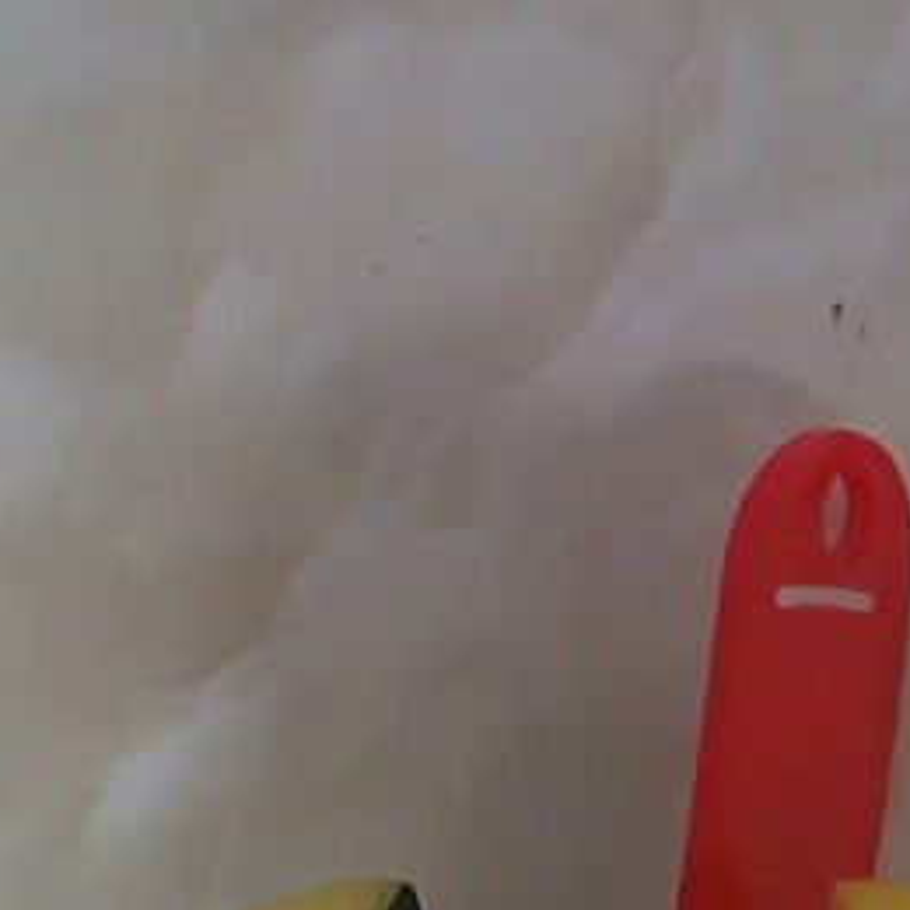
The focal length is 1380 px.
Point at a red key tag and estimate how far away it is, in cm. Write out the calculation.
Location: (817, 572)
Edge pixels: (698, 772), (885, 798)
Apparent span = sqrt((885 - 698)^2 + (798 - 772)^2) = 189 px
Physical span ≈ 1.4 cm
Distance = focal length * physical span / apparent span = 1380 * 1.4 / 189 = 10.2 cm
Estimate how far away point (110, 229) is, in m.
0.107
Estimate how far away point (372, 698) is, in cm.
10.6
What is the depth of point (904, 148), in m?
0.106
